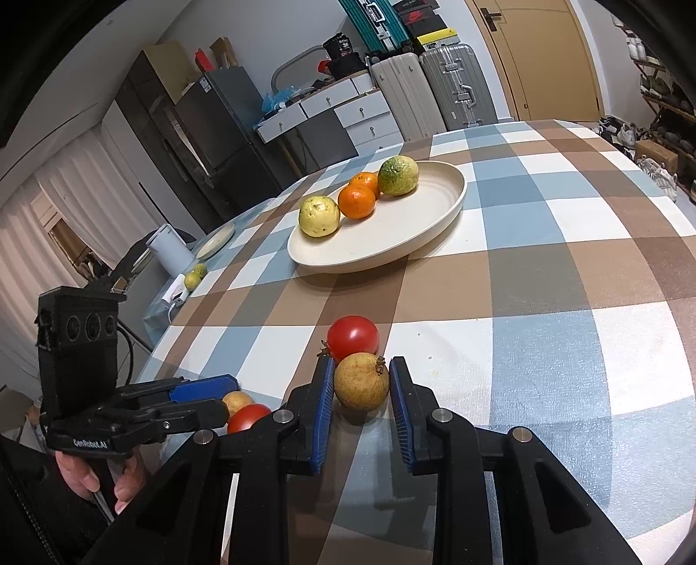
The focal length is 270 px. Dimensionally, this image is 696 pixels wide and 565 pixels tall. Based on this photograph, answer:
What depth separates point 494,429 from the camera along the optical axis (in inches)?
3.86

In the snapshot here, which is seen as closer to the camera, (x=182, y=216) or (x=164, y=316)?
(x=164, y=316)

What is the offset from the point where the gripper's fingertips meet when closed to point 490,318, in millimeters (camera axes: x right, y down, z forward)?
(72, -27, 9)

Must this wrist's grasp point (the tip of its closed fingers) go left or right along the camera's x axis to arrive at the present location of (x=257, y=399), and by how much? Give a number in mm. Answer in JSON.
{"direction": "left", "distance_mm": 74}

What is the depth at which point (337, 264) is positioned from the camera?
0.198 meters

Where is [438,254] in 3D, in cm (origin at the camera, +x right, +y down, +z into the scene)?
(5.8, -3.5, 19.3)

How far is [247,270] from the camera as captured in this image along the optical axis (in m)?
0.335

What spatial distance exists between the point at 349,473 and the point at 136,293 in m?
1.340

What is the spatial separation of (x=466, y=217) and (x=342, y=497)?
221 millimetres

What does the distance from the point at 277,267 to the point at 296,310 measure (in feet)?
0.325

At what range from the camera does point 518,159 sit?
0.247m

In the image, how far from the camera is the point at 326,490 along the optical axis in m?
0.109

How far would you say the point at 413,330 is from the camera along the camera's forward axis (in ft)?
0.518

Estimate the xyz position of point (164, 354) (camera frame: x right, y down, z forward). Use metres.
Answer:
(-0.275, 0.075, 0.296)

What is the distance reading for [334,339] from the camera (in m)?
0.147

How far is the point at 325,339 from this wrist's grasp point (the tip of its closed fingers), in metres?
0.062

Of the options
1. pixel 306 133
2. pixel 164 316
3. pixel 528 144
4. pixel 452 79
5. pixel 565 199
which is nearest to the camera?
pixel 565 199

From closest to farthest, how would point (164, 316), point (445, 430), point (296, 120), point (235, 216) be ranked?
point (445, 430)
point (164, 316)
point (296, 120)
point (235, 216)

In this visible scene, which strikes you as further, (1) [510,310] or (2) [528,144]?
(2) [528,144]

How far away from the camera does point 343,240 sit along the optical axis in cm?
26.3

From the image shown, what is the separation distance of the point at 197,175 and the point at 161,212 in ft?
3.008

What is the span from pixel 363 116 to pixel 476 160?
1520 mm

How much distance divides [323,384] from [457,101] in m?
1.723

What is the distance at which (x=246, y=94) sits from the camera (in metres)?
1.516

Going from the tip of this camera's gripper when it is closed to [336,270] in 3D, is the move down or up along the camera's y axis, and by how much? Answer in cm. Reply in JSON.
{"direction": "up", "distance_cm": 6.1}

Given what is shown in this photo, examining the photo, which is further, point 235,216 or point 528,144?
point 235,216

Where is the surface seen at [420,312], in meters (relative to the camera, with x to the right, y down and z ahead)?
(0.037, 0.007, 0.164)
